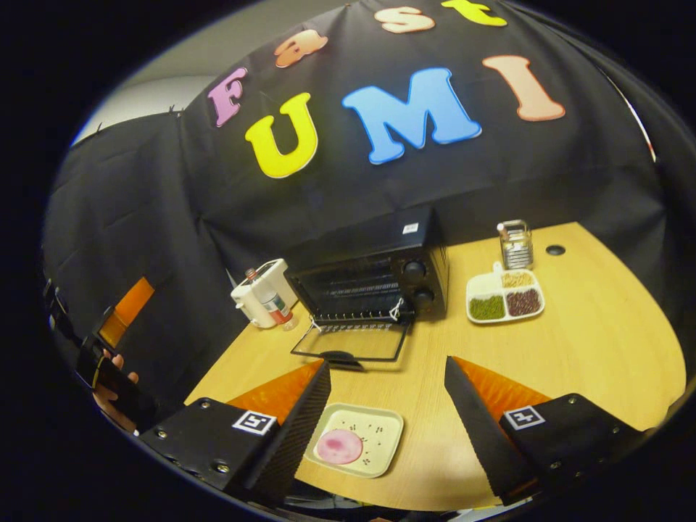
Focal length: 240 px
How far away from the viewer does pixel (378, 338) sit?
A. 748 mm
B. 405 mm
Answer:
B.
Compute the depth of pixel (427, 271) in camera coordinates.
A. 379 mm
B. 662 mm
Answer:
A.
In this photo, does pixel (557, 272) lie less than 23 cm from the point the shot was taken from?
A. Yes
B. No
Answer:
B.
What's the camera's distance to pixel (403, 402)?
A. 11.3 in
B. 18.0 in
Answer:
A.
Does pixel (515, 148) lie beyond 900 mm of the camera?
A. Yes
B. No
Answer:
B.
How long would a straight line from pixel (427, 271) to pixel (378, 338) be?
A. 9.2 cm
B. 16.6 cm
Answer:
B.
